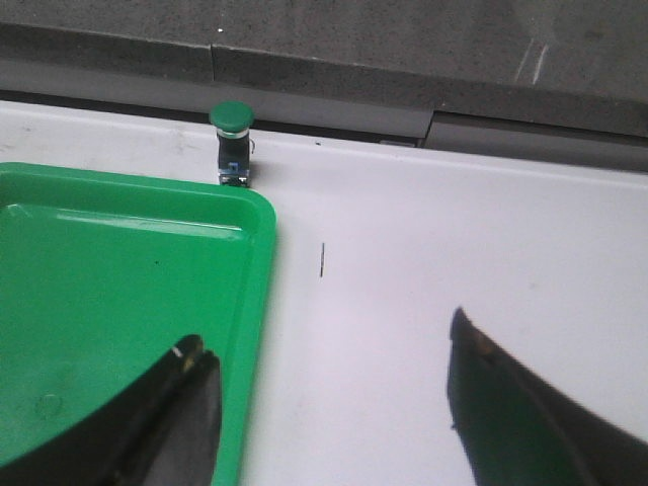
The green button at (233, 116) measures 37 mm across.
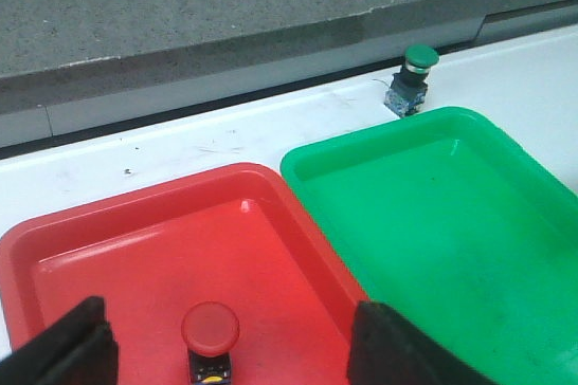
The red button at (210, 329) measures 37 mm across.
